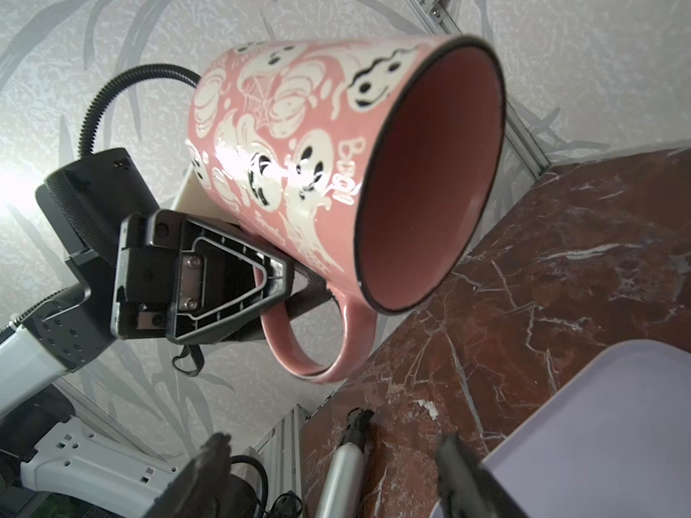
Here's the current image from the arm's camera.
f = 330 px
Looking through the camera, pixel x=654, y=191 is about 44 cm away.
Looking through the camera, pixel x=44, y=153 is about 57 cm away.
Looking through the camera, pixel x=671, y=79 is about 45 cm away.
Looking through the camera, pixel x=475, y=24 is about 61 cm away.
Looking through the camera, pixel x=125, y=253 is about 17 cm away.
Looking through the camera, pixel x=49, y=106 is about 57 cm away.
